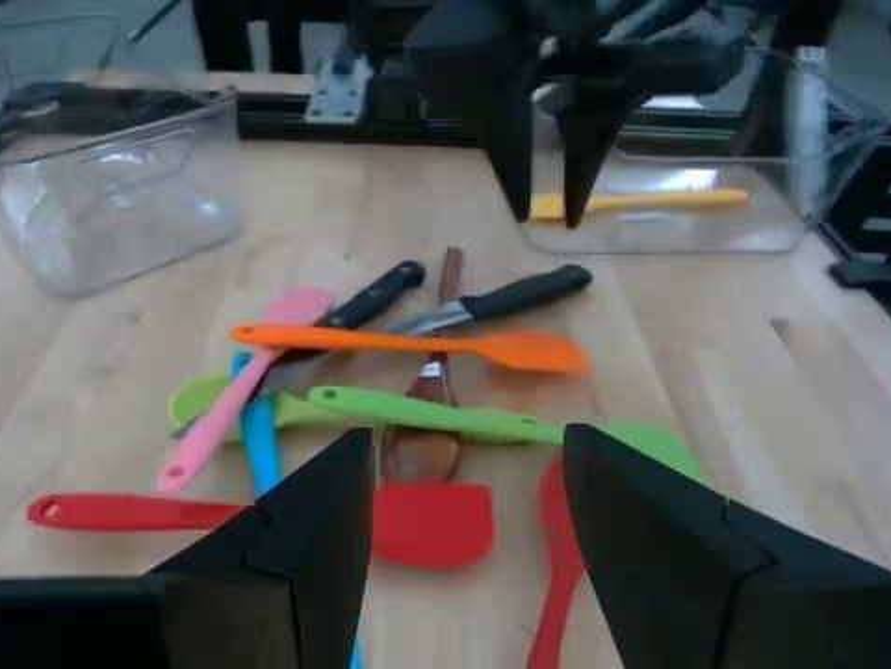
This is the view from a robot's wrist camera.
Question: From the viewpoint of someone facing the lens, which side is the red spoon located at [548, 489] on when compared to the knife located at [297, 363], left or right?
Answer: left

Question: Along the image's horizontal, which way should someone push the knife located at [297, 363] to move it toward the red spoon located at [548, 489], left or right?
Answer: right

